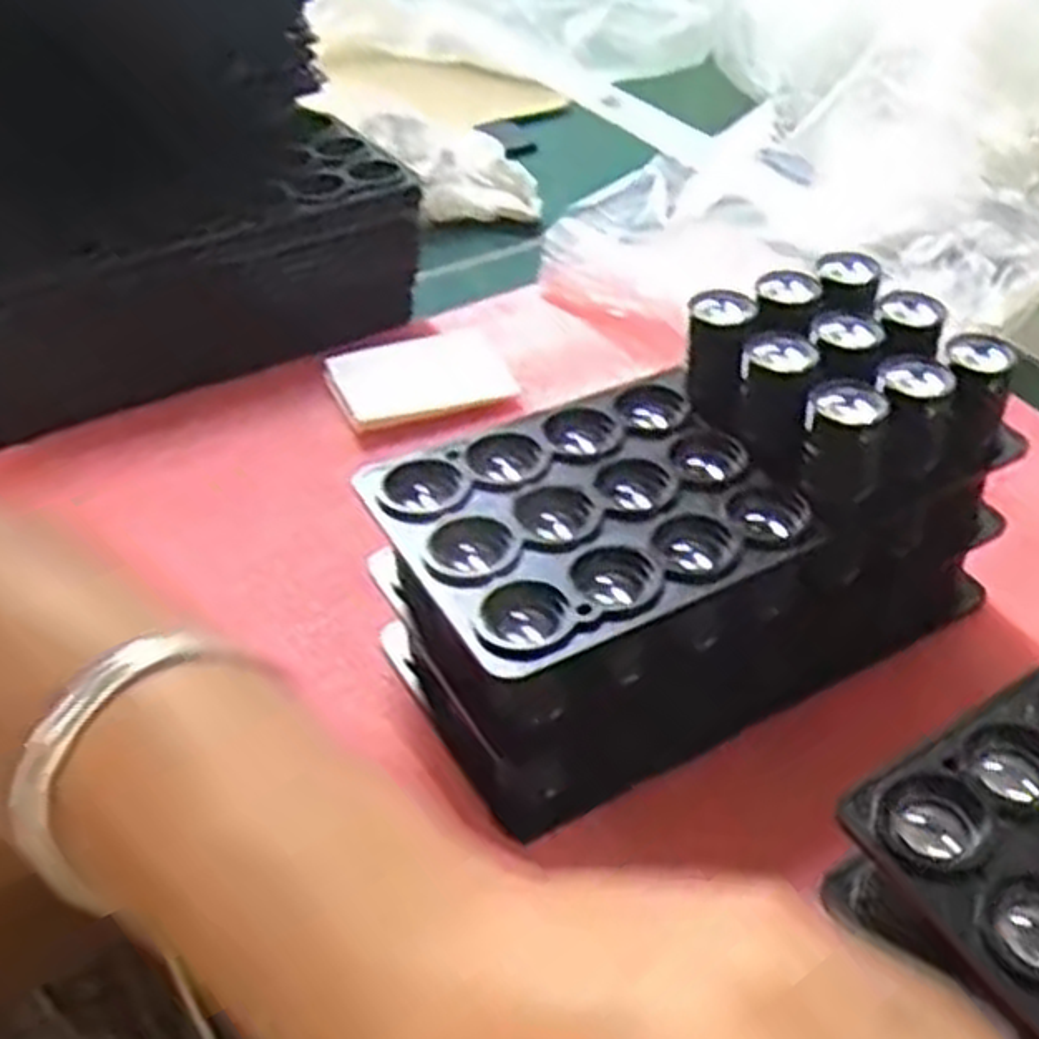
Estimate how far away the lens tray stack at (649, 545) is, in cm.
37.2
